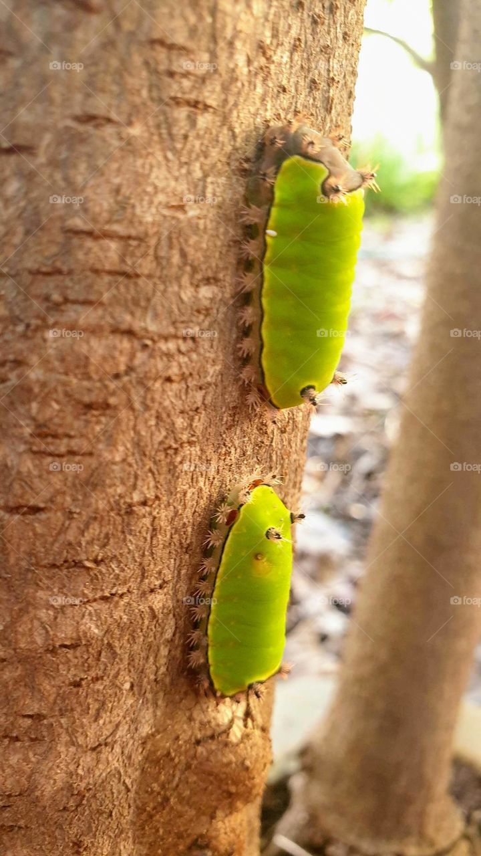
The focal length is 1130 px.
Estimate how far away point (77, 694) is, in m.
0.106
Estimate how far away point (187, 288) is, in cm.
10.4
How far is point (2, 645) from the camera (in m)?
0.105
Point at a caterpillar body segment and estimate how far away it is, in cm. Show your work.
Pixel: (298, 262)
Edges: (288, 406), (309, 128)
Size in pixels = sqrt((309 - 288)^2 + (406 - 128)^2) = 279 px
Physical size: about 2.6 cm
Depth = focal length * physical size / size in pixels = 1130 * 2.6 / 279 = 10.5 cm
